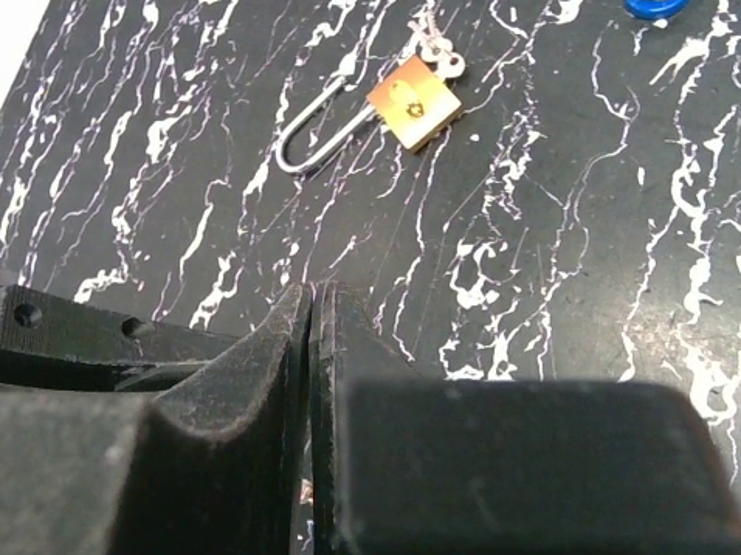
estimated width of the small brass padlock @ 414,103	0.046 m.
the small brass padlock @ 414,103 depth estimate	0.402 m.
